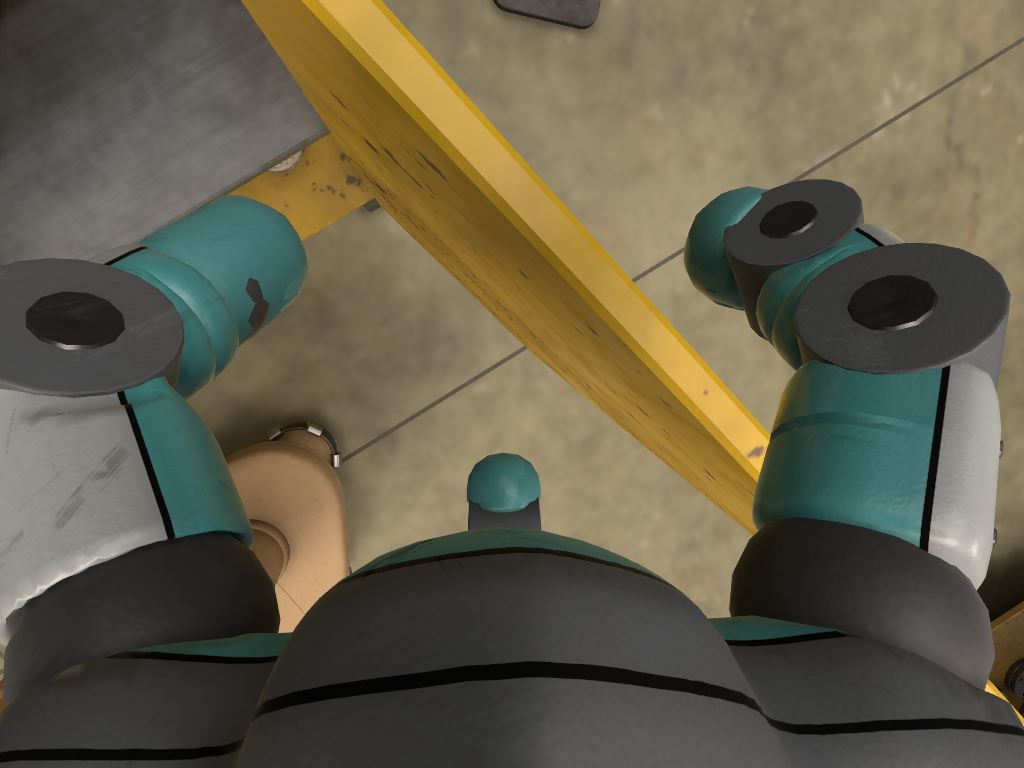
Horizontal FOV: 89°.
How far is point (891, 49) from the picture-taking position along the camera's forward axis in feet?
4.846

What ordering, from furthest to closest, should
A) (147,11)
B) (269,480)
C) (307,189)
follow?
(269,480) > (307,189) > (147,11)

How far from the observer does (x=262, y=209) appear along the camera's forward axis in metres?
0.096

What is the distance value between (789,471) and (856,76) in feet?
6.265

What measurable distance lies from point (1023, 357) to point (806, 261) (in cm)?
244.2

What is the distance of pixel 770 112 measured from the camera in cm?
145.8

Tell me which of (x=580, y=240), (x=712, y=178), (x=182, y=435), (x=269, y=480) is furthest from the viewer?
(x=712, y=178)

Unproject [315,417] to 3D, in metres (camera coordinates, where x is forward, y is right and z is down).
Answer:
(1.432, -0.537, 0.091)

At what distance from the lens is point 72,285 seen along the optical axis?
0.068 m

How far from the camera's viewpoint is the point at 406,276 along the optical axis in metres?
1.388

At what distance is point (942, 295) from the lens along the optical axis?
0.215 ft

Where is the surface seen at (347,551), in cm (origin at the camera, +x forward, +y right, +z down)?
(130.9, -41.1, 41.8)

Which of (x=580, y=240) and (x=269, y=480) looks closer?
(x=580, y=240)

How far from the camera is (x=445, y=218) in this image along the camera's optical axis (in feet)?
0.892

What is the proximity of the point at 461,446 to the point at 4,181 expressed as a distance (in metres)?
1.133

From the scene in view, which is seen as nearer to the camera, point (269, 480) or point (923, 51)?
point (269, 480)

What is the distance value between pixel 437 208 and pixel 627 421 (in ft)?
0.920

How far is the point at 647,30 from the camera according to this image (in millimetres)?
1352

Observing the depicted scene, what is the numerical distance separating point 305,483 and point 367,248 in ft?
1.990

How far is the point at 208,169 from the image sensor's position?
54.9 centimetres

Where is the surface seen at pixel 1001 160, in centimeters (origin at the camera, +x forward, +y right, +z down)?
(162.0, 151.2, -69.0)

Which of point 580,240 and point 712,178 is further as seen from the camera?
point 712,178

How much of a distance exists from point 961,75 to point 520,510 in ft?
6.955
